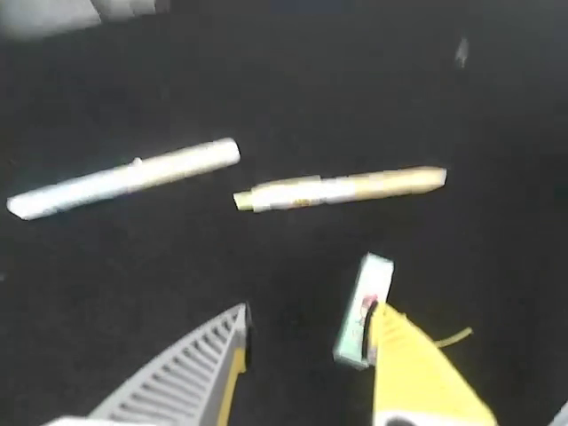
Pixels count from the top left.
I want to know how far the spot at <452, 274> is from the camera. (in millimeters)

Estimated at 267 mm.

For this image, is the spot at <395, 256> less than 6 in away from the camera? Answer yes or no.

no

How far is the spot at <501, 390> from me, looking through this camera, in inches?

It's 9.3 in away.

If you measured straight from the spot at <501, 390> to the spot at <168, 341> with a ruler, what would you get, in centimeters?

About 19.9 cm.

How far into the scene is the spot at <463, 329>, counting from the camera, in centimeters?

Looks like 25.1 cm.

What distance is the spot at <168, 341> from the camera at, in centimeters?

24.3 cm.

